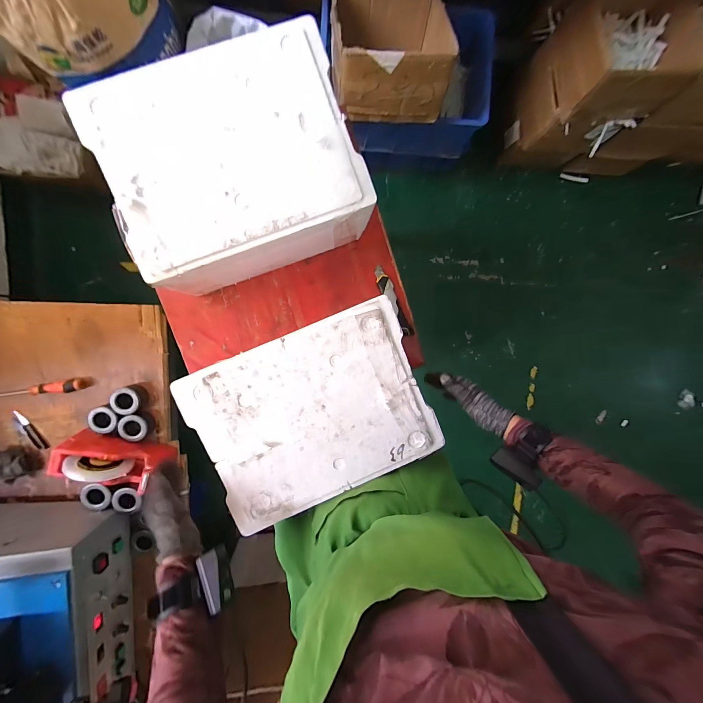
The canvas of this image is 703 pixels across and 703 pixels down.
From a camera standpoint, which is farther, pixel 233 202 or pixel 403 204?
pixel 403 204

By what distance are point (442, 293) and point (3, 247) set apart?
67.65 inches

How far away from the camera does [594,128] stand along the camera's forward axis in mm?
1019

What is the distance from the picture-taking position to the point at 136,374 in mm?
690

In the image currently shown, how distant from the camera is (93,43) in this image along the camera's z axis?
73.1 cm

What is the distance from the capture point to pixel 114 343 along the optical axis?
67.8 cm

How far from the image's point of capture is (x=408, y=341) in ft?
2.29

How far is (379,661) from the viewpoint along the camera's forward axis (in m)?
0.22

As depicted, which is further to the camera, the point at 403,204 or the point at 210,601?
the point at 403,204

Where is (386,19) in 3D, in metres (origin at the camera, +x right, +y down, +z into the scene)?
(0.109, -1.019, 0.917)

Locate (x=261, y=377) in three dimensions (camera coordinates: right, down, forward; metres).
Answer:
(-0.144, 0.042, 0.486)

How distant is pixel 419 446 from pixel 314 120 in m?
0.55

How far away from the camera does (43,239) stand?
45.95 inches

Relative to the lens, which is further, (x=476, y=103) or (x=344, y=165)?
(x=476, y=103)

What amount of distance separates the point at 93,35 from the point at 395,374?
3.527 feet

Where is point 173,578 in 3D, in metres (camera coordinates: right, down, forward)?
(-0.229, 0.294, 0.391)

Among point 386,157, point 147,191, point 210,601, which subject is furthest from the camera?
point 386,157

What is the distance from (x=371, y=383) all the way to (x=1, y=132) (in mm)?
1548

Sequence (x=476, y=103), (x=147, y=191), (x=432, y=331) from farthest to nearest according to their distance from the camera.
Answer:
(x=432, y=331)
(x=476, y=103)
(x=147, y=191)

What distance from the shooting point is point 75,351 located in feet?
2.21

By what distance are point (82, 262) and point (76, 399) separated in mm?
888

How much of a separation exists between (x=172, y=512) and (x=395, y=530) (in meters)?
0.32

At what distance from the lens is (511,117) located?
1.17m
